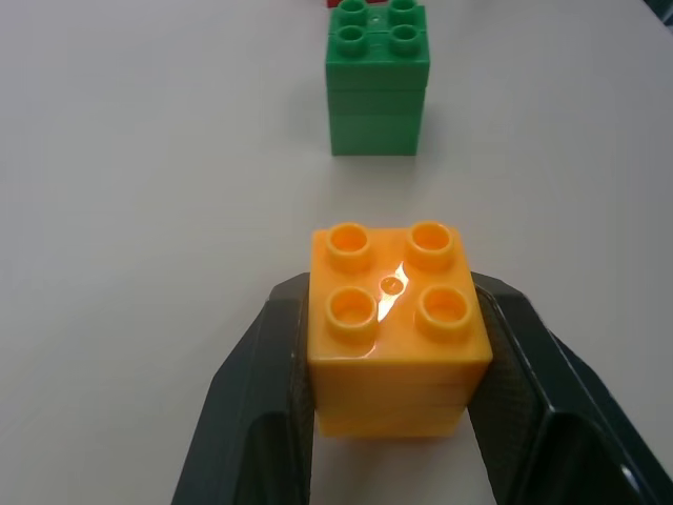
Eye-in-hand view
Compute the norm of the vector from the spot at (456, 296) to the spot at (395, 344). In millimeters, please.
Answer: 14 mm
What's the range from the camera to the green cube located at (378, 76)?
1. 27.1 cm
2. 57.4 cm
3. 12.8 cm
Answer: 3
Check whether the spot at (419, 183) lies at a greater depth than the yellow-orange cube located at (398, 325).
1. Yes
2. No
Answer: 1
